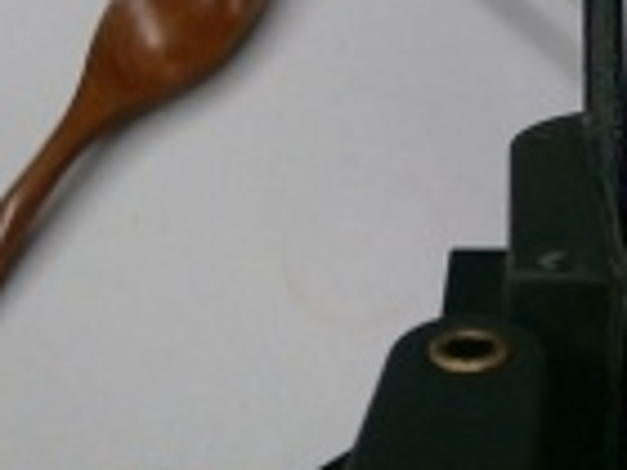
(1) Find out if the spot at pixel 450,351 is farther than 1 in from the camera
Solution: Yes.
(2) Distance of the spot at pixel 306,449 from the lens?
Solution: 22.2 cm.
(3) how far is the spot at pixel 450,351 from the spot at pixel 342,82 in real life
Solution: 19.3 cm.
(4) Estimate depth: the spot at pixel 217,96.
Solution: 26.9 cm.
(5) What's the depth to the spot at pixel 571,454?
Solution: 7.5 cm.
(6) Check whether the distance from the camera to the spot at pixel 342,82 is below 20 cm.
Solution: No.
